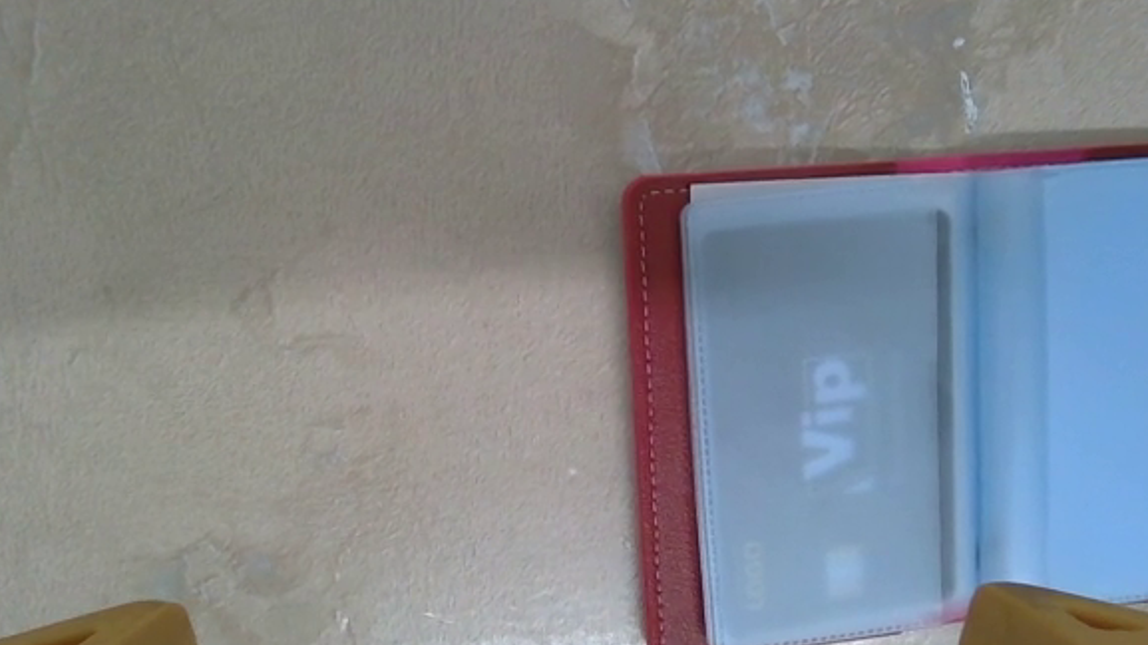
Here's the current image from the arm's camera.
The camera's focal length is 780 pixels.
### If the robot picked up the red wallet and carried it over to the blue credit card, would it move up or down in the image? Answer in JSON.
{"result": "down"}

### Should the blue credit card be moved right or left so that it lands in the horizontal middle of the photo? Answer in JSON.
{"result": "left"}

